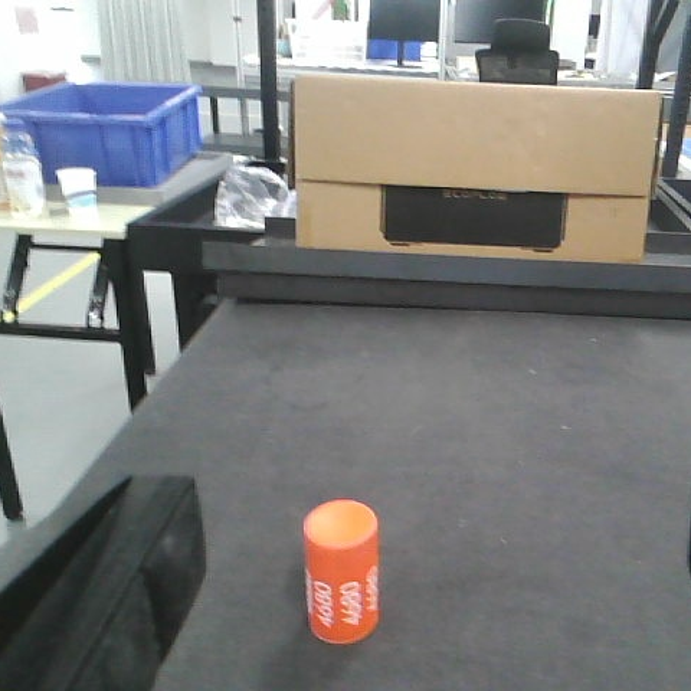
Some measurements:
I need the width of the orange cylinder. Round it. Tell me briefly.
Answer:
It measures about 4 centimetres.
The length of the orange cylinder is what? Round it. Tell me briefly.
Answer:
Maybe 9 centimetres.
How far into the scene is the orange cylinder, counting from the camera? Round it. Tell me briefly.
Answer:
Estimated at 45 centimetres.
